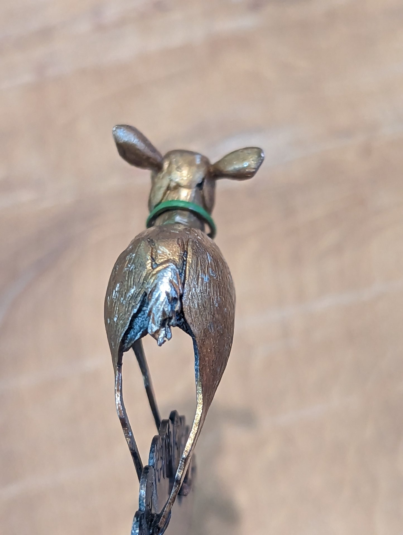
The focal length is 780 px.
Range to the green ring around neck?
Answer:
Roughly 131 millimetres from the viewpoint.
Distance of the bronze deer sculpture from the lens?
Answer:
I'd estimate 111 millimetres.
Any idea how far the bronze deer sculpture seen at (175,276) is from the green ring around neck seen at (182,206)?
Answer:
I'd say 23 millimetres.
